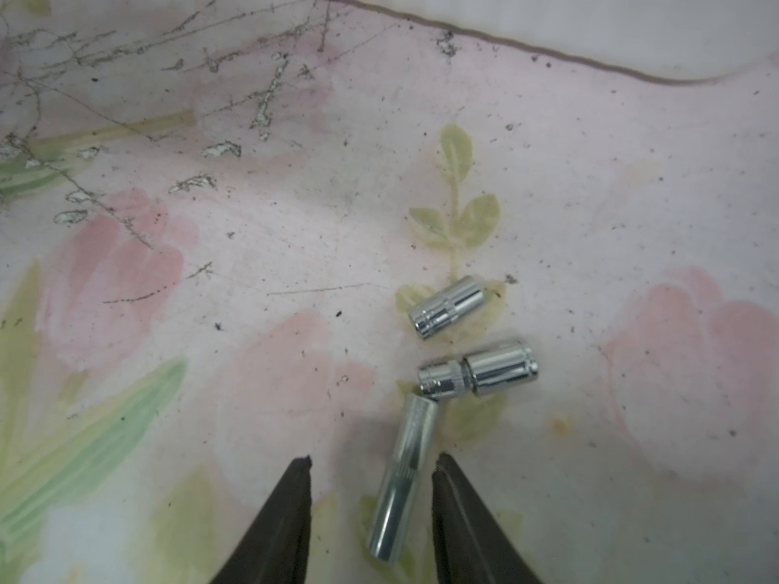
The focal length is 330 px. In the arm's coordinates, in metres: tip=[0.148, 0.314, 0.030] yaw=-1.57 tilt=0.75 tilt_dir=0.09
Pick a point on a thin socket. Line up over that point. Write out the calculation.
Thin socket: pixel (419, 420)
Where the gripper would land: (374, 462)
Error right in the image ≈ 0.015 m
Error up in the image ≈ 0.014 m
Image right, in the arm's axes = (cos(yaw), sin(yaw)) = (cos(-1.57), sin(-1.57)) = (0.001, -1.000)
Image up, in the arm's axes = (-sin(yaw), cos(yaw)) = (1.000, 0.001)
Move = error right × image right + error up × image up = 0.015 × (0.001, -1.000) + 0.014 × (1.000, 0.001) = (0.014, -0.015) m
Target = tip + move = (0.148, 0.314) + (0.014, -0.015) = (0.162, 0.299) m
Length of the move = √(0.014² + (-0.015)²) = 0.021 m
Lined up before moving (within 0.02 m)? 0.021 ≥ 0.02, so no
